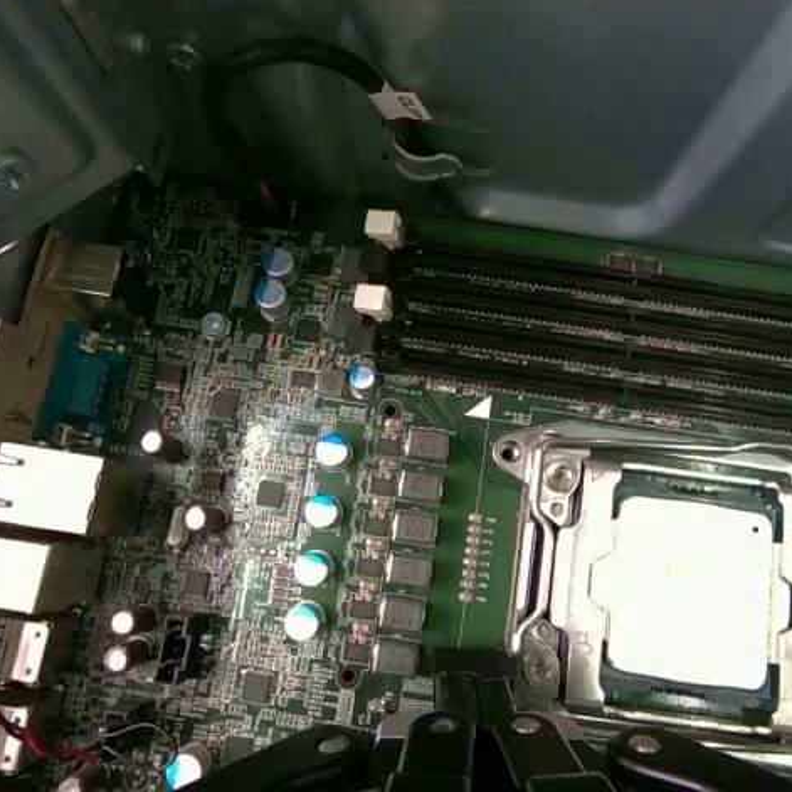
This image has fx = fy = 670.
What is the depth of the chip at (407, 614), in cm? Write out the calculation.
True size ≈ 1.1 cm
Edges: (379, 610), (424, 617)
Apparent size = √((424 − 379)² + (617 − 610)²) = 46 px
Depth = focal length × true size ÷ apparent size = 670 × 1.1 ÷ 46 = 16.0 cm
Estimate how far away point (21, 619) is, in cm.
14.6
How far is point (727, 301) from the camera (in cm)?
18.0
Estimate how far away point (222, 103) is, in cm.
14.1
